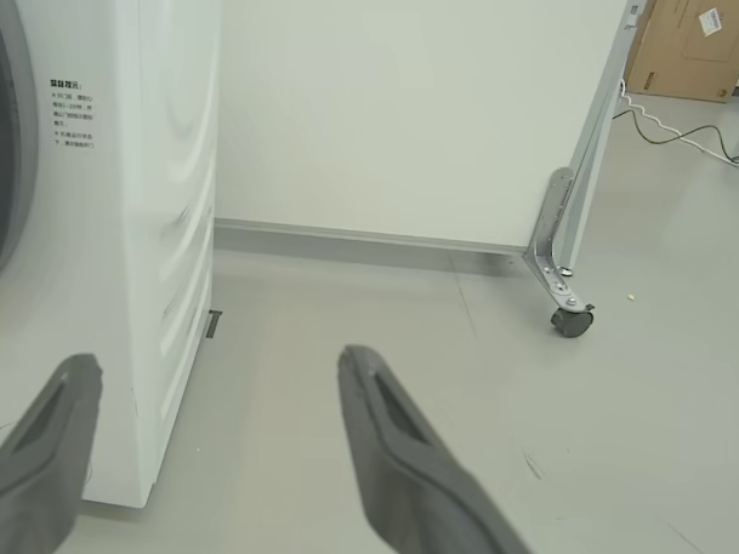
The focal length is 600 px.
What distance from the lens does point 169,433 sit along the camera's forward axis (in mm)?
696

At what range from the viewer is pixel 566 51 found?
1047 millimetres

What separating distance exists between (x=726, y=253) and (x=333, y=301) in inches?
35.85

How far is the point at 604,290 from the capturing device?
1.265 meters

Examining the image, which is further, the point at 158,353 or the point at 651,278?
the point at 651,278

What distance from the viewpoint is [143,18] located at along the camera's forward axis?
0.409 metres

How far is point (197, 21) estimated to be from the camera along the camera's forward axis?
596mm

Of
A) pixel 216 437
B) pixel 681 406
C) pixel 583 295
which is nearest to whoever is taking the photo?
pixel 216 437

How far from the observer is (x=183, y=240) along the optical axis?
66.3 cm

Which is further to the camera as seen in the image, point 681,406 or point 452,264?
point 452,264

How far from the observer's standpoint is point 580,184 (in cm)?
118.0

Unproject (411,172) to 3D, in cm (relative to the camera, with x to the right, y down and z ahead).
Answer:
(7.1, -18.1, 111.7)

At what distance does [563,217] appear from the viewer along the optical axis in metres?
1.199

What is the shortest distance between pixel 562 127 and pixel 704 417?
492 millimetres

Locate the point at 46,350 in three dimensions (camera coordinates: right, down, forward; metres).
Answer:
(-0.281, 0.066, 0.488)

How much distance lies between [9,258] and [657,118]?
256.0cm

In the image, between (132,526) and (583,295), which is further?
(583,295)

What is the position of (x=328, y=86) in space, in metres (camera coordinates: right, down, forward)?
(-0.068, -0.314, 1.023)

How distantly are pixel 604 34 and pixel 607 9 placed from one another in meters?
0.037

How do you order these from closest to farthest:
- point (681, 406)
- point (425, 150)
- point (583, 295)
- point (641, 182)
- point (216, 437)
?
point (216, 437), point (681, 406), point (425, 150), point (583, 295), point (641, 182)

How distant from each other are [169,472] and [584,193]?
0.879 m

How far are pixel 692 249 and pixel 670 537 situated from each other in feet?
2.892

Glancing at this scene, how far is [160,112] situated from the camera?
48.8 centimetres
